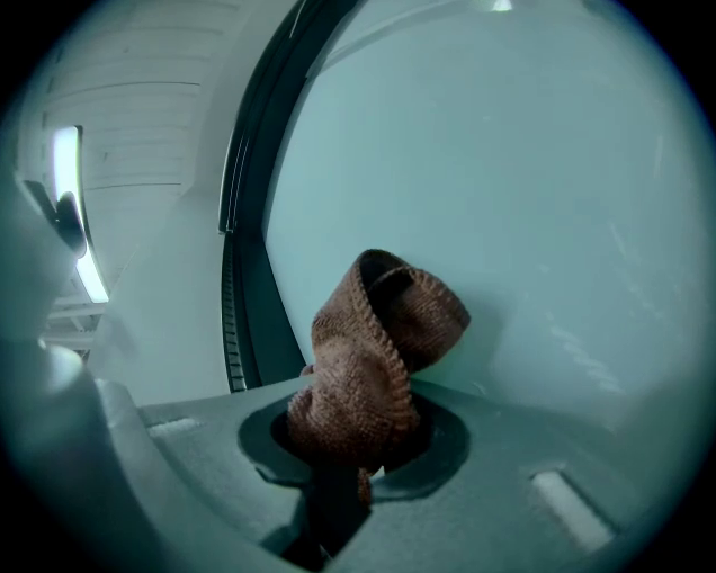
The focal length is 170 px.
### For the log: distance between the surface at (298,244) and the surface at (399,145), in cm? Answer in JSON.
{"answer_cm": 16}

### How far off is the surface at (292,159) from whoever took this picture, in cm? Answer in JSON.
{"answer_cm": 23}

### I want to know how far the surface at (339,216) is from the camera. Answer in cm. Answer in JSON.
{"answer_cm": 14}

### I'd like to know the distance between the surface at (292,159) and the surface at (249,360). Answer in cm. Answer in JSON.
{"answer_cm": 30}

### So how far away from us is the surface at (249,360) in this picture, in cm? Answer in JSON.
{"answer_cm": 17}

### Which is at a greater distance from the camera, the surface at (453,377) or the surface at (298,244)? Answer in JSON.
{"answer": "surface at (298,244)"}

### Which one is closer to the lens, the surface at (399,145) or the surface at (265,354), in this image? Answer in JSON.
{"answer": "surface at (399,145)"}

